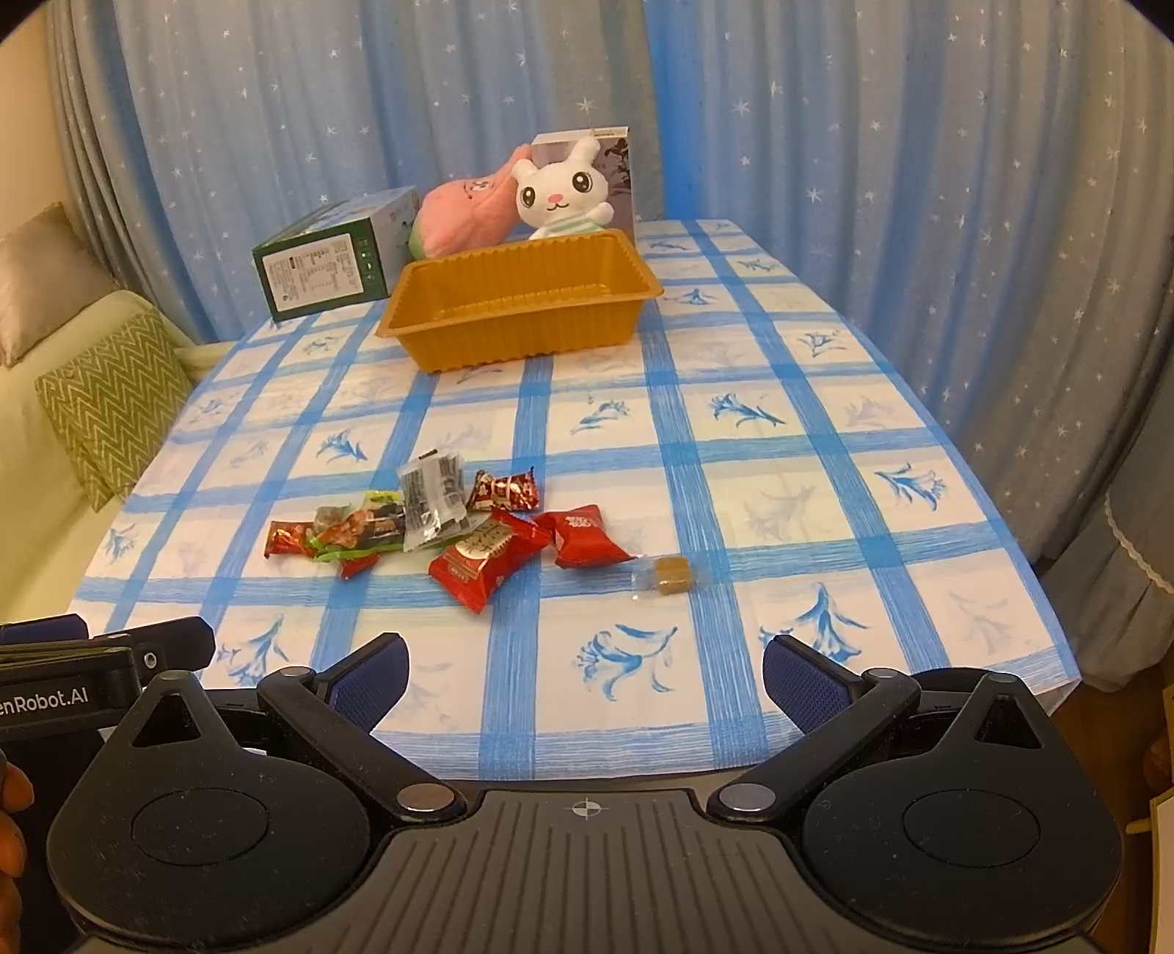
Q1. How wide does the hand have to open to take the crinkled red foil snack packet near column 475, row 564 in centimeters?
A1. 3.4

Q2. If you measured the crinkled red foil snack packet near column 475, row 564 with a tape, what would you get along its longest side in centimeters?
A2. 6.6

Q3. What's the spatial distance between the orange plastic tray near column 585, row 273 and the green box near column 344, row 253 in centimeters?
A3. 34.8

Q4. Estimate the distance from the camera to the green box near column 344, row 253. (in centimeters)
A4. 66.2

